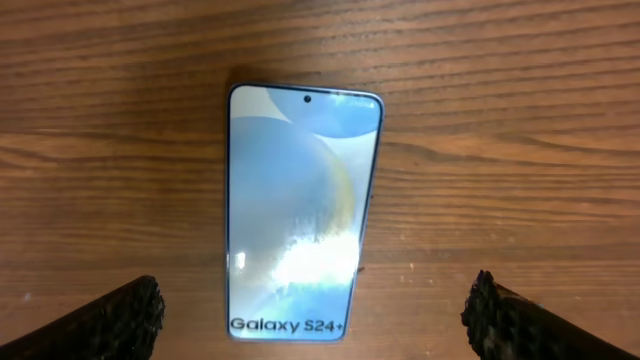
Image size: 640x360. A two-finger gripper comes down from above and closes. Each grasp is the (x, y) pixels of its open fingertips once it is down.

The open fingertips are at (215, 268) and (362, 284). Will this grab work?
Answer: Yes

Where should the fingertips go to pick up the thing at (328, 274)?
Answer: [[213, 225], [374, 233]]

